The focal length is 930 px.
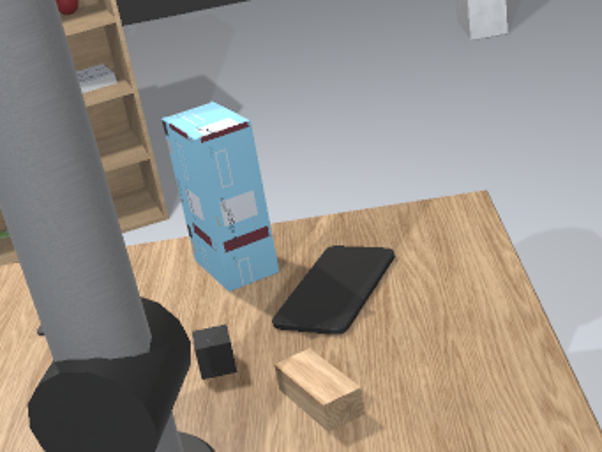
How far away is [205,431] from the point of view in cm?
75.6

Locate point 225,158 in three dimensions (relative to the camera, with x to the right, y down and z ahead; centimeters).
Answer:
(-7.5, -6.7, 91.4)

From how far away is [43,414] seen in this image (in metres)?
0.583

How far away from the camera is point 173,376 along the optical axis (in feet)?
2.026

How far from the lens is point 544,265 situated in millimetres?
2115

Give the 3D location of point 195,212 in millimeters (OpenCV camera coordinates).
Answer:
(-113, -14, 978)

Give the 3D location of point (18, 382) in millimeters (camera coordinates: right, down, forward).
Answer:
(-274, 151, 867)

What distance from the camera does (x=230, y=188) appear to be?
0.928m

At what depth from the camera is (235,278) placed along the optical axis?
0.964m

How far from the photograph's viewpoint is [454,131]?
9.584ft

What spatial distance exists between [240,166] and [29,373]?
11.54 inches

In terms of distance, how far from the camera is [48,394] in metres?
0.574

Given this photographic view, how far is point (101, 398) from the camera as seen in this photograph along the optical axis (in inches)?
22.42
